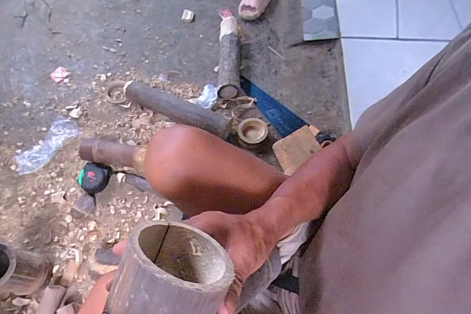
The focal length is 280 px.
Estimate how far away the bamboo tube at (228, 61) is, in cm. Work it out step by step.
Edges: (230, 14), (229, 99)
Physical size ≈ 29.7 cm
Size in pixels = sqrt((230 - 229)^2 + (99 - 14)^2) = 85 px
Distance = focal length * physical size / size in pixels = 280 * 29.7 / 85 = 97.8 cm
